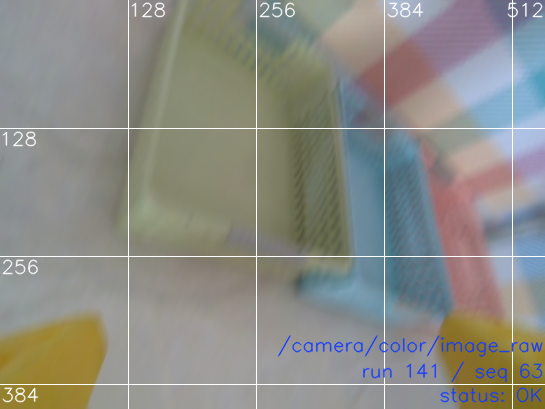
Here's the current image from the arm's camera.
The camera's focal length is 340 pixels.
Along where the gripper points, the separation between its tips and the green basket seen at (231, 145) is 30.6 cm.
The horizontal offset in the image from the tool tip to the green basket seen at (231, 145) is 4.2 cm left.
